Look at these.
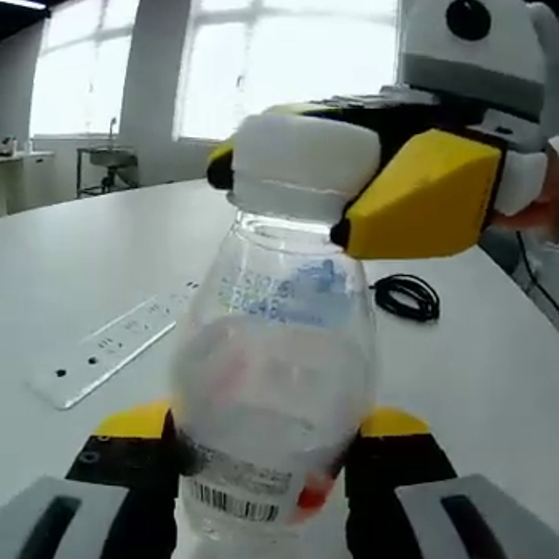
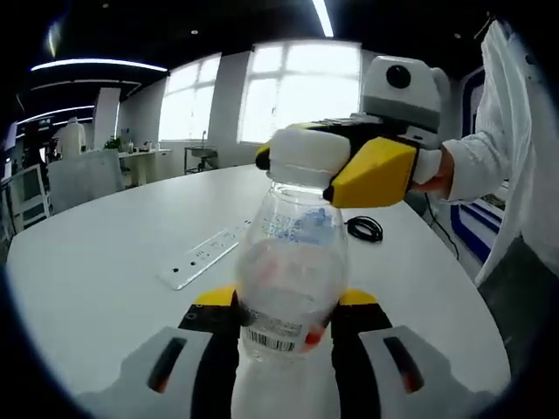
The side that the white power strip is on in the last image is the left.
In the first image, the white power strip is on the left.
